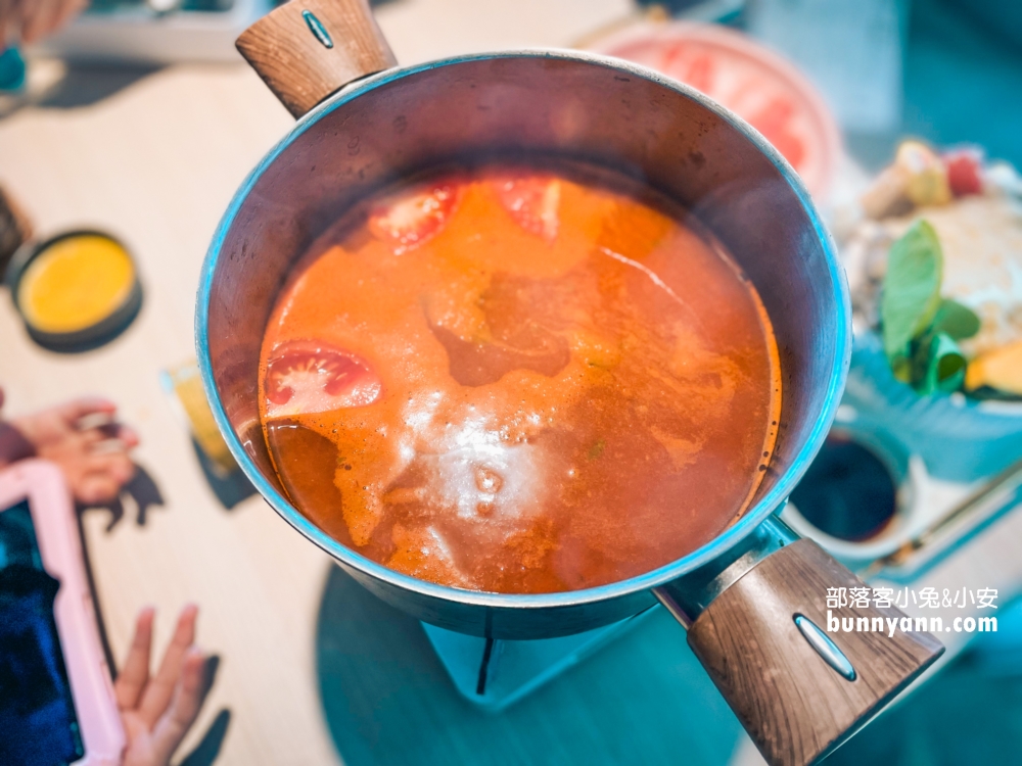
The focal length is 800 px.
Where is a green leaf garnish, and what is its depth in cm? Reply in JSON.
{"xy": [911, 289], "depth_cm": 31.5}
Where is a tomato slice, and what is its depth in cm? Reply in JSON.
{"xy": [317, 379], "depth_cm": 27.9}
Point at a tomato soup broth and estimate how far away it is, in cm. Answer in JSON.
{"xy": [521, 382], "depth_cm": 27.7}
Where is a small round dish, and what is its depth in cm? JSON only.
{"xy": [742, 89], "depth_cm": 45.1}
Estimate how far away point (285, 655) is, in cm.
32.9
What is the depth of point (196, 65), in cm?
46.7
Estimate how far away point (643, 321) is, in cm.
29.2
